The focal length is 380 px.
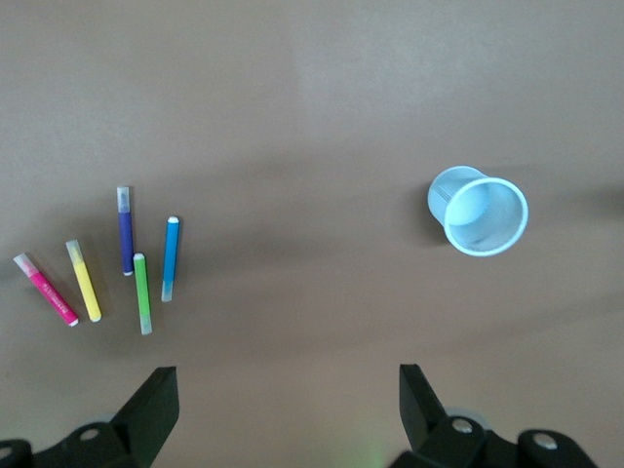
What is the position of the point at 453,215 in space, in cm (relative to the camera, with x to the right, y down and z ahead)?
(18.6, -2.6, 50.1)

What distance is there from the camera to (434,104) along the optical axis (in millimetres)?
467

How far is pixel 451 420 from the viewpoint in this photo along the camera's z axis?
0.348 ft

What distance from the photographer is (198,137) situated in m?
0.497

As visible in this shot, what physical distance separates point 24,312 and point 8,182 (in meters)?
0.211

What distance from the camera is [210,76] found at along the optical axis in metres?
0.473

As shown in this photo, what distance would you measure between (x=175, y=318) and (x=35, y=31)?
422mm

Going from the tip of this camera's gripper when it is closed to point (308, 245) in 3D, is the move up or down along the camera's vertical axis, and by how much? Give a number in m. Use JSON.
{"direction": "up", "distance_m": 0.046}

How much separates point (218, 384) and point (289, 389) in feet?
0.382

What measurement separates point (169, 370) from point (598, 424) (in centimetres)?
72.5

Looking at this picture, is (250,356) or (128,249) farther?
(250,356)

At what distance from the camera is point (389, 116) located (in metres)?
0.475

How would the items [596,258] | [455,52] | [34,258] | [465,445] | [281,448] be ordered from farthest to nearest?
[281,448], [34,258], [596,258], [455,52], [465,445]

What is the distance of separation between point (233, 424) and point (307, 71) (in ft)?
1.876

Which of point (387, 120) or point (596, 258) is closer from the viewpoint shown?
point (387, 120)

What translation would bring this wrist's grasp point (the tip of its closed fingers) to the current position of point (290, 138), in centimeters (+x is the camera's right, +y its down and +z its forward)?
(-2.1, -18.5, 32.7)

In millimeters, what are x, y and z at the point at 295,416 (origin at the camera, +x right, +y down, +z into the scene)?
(-31, 304, 630)

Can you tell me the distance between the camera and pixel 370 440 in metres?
0.636

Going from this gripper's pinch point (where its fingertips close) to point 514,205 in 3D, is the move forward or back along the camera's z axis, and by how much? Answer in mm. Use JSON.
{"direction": "forward", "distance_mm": 262}

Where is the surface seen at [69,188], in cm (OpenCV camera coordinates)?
(-34.6, -6.6, 52.9)

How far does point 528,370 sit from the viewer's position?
57.5 centimetres

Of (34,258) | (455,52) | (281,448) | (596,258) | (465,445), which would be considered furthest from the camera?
(281,448)

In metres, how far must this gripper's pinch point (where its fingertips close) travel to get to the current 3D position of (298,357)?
0.449

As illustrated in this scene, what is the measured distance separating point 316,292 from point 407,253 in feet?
0.467

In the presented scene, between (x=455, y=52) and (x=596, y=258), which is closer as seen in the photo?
(x=455, y=52)

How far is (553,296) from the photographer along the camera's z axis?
1.761 ft

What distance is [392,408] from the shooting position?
0.613 meters
